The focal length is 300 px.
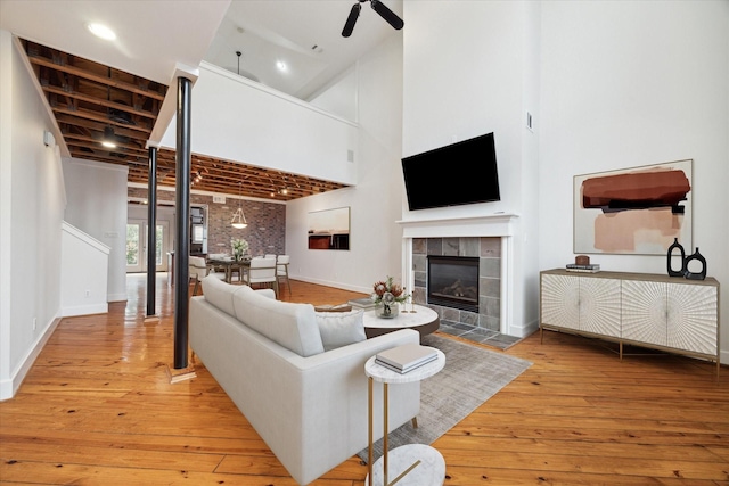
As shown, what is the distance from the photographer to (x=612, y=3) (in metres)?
3.43

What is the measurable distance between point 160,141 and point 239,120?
1307 mm

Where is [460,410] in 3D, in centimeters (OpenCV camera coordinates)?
(66, 114, 205)

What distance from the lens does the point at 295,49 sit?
666 cm

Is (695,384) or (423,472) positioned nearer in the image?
(423,472)

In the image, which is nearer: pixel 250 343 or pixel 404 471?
pixel 404 471

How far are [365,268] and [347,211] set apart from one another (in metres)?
1.46

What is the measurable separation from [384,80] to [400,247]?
349cm

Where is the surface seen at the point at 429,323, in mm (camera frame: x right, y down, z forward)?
(632, 781, 2896)

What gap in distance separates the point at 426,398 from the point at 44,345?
395 centimetres

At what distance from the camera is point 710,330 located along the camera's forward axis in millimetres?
2492

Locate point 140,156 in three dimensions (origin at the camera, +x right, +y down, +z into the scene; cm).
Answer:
(-378, -146, 507)

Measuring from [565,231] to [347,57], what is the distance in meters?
5.81

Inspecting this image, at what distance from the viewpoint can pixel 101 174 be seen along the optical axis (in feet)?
17.6

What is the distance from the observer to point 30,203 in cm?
265

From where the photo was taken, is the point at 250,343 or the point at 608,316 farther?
the point at 608,316

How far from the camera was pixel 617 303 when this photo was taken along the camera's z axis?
2.93 m

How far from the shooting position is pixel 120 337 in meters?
3.50

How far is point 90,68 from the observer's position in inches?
107

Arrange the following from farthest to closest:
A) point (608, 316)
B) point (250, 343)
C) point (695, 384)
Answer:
point (608, 316) → point (695, 384) → point (250, 343)

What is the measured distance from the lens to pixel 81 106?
11.4ft

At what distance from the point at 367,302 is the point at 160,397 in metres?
3.69

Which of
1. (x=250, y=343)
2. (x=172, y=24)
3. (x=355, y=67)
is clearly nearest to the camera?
(x=250, y=343)
